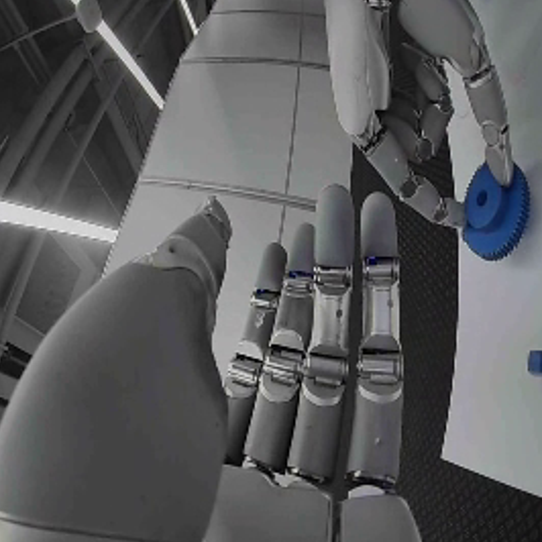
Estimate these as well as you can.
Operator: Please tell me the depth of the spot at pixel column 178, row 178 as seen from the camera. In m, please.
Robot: ~1.351 m.
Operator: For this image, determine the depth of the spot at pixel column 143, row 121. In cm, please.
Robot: ~334.0 cm.
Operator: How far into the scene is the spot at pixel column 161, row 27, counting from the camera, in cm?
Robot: ~335.2 cm.
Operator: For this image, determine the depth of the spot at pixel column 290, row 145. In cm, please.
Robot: ~139.0 cm.
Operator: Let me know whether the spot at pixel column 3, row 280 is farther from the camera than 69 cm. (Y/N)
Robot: Y.
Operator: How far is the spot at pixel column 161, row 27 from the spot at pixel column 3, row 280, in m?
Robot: ~3.581 m.
